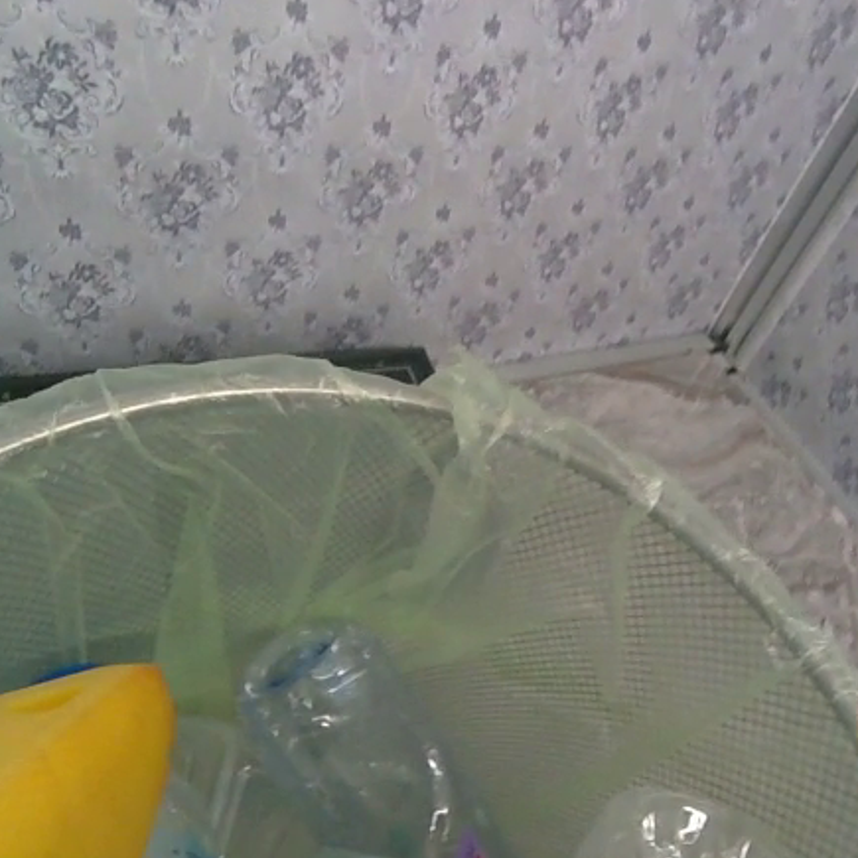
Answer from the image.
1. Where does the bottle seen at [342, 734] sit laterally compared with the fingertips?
left 57 millimeters
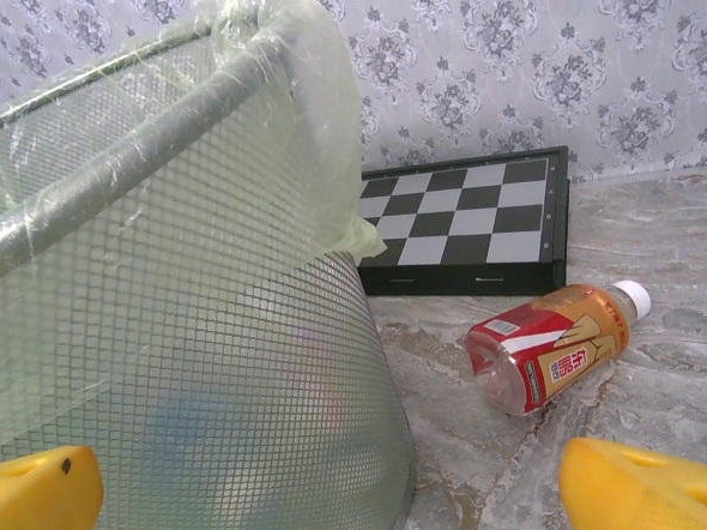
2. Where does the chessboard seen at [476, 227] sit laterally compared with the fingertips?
right 141 millimeters
